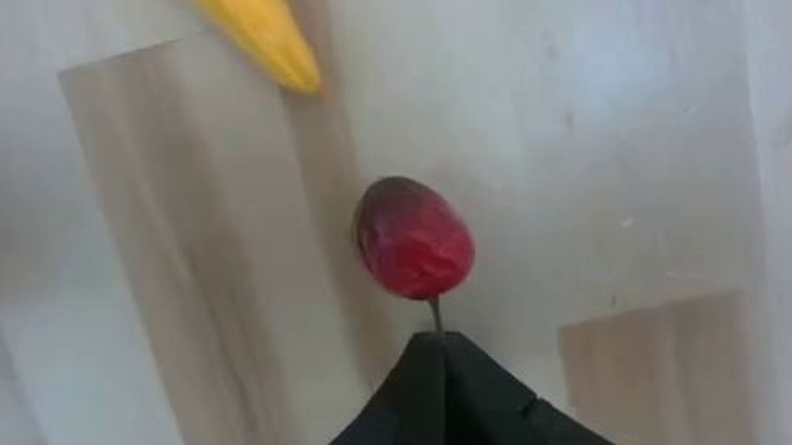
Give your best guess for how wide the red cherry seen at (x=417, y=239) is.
Just about 24 millimeters.
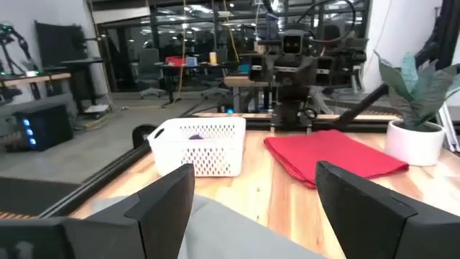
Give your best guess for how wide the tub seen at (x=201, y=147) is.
Just about 181 millimeters.
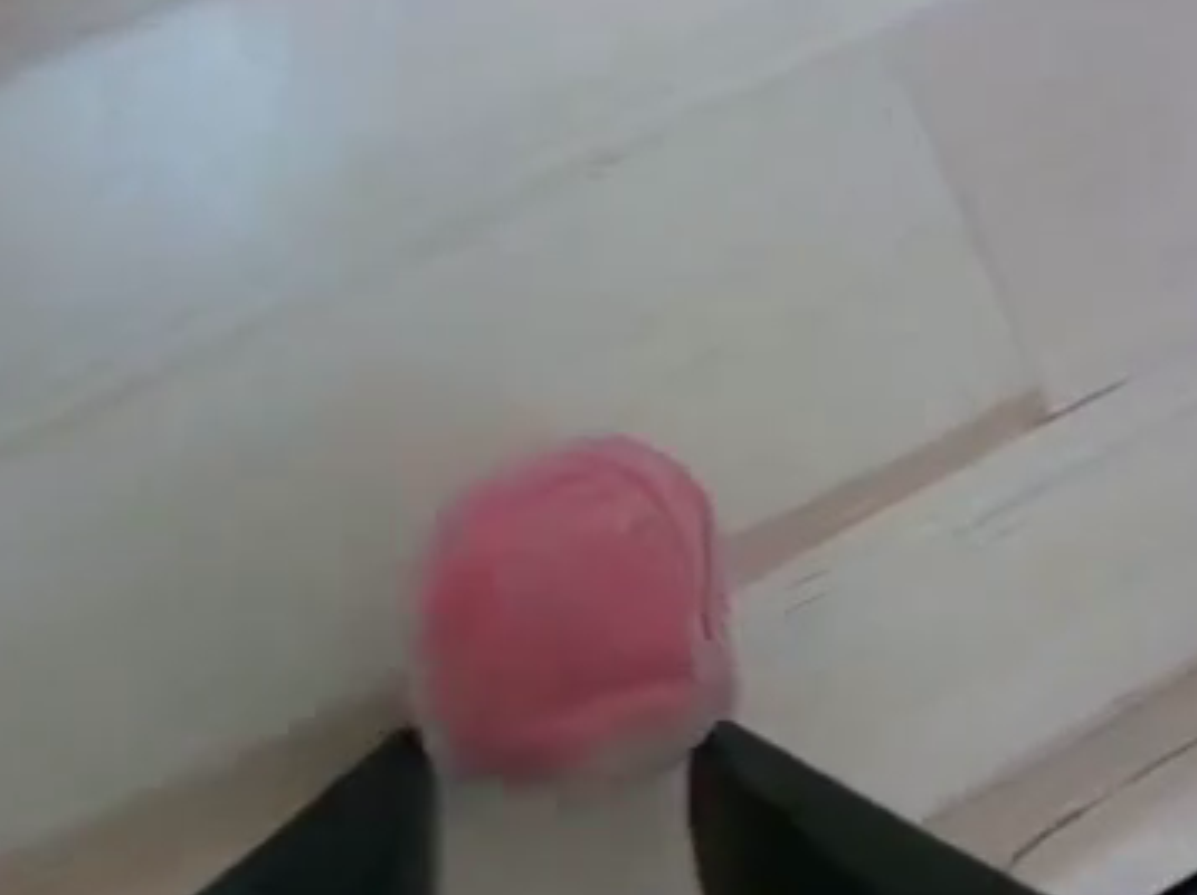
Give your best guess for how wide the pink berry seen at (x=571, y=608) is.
Just about 33 millimeters.
